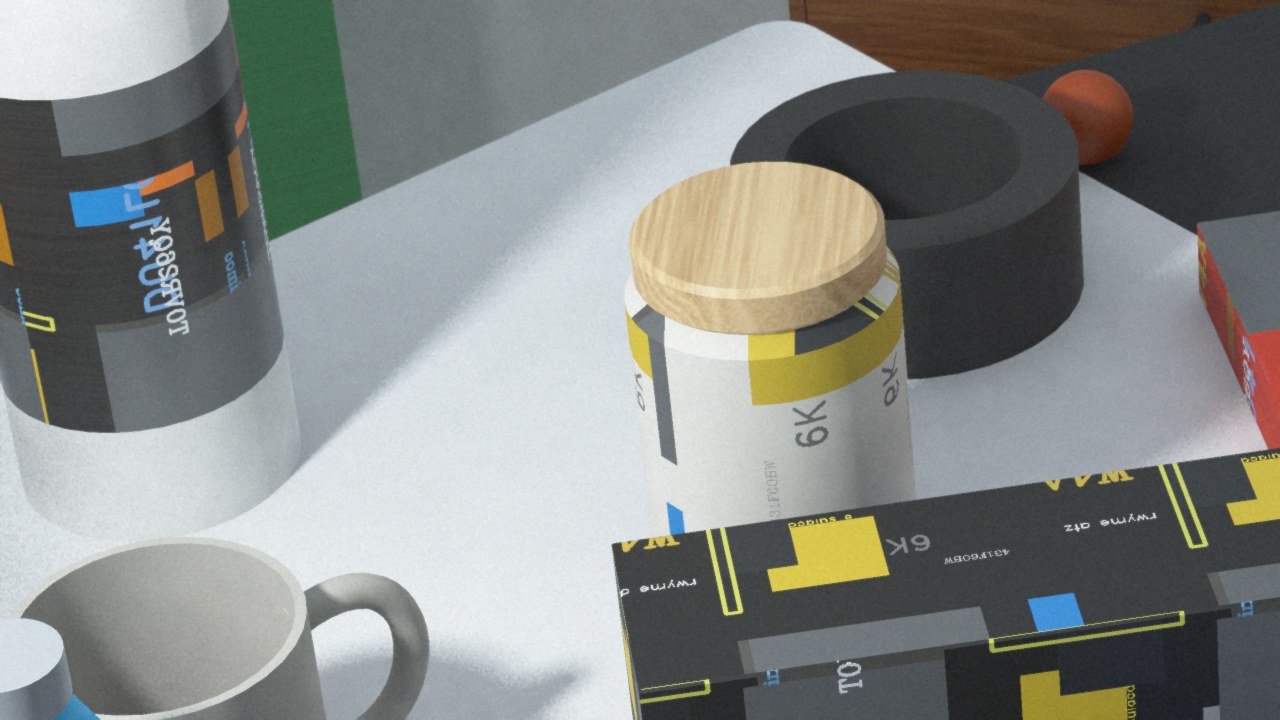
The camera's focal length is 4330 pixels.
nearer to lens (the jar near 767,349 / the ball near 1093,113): the jar
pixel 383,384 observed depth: 1.38 meters
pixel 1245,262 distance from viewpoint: 1.34 meters
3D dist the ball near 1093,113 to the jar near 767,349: 0.28 meters
